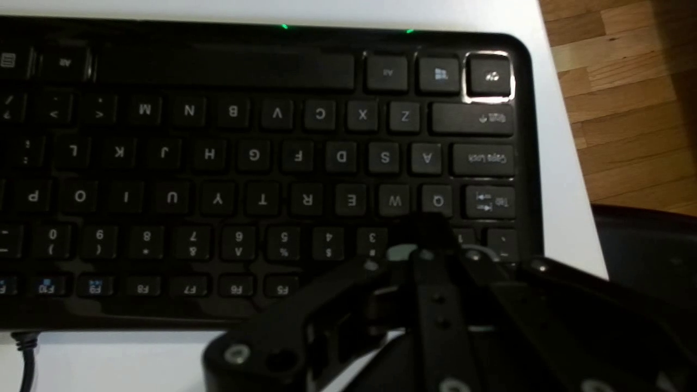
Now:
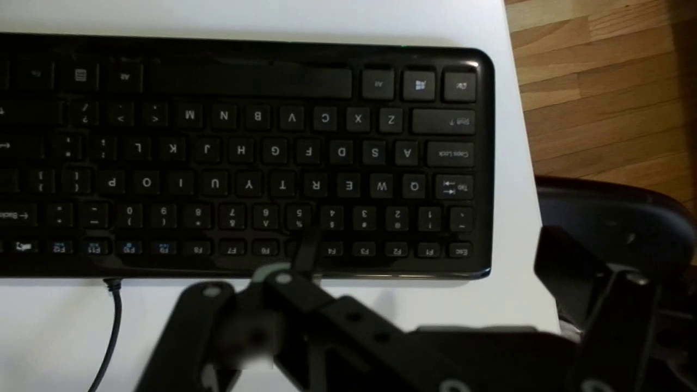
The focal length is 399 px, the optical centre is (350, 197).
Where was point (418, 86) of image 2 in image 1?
[438, 75]
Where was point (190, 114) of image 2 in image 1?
[146, 109]
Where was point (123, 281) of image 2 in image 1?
[41, 335]
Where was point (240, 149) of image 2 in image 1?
[209, 153]
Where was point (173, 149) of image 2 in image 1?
[119, 153]
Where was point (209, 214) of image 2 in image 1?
[162, 239]
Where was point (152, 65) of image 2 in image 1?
[102, 49]
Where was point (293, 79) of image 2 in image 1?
[280, 67]
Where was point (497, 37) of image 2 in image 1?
[530, 25]
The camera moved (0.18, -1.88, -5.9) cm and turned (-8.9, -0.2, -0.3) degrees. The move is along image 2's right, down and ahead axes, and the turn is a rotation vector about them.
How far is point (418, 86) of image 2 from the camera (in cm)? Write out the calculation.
Match in image 1: (438, 75)
Lens distortion: small
Corrected for the turn = (438, 75) rotated by (8.9, 0.2, 0.3) degrees = (446, 4)
Parallax in y = 4 - 86 = -82 px
Pixels from centre = 4 - 197 = -193 px
Depth = (focal length * move down - pixels from centre * move ahead) / parallax = (399 * (-1.88) - (-193) * (-5.9)) / (-82) = (-750.12 - 1138.7) / (-82) = -1888.82 / (-82) = 23.0 cm
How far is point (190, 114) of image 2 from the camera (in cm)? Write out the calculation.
Match in image 1: (146, 109)
Lens distortion: small
Corrected for the turn = (146, 109) rotated by (8.9, 0.2, 0.3) degrees = (139, 40)
Parallax in y = 40 - 114 = -74 px
Pixels from centre = 40 - 197 = -157 px
Depth = (focal length * move down - pixels from centre * move ahead) / parallax = (399 * (-1.88) - (-157) * (-5.9)) / (-74) = (-750.12 - 926.3) / (-74) = -1676.42 / (-74) = 22.7 cm
